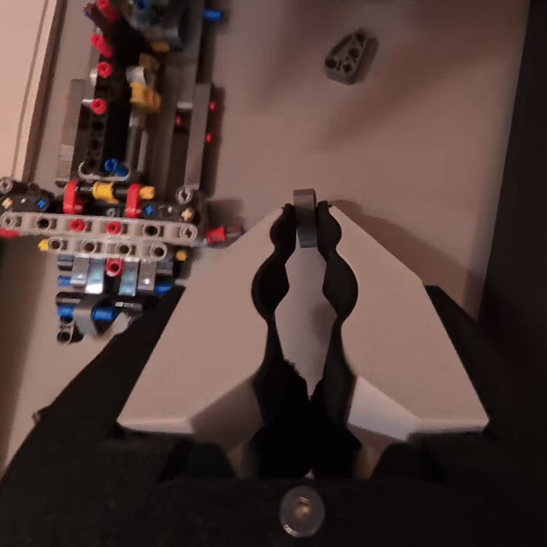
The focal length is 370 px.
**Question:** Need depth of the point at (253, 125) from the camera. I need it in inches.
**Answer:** It's 6.9 in away.

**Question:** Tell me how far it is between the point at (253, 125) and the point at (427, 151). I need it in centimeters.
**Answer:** 8.2 cm

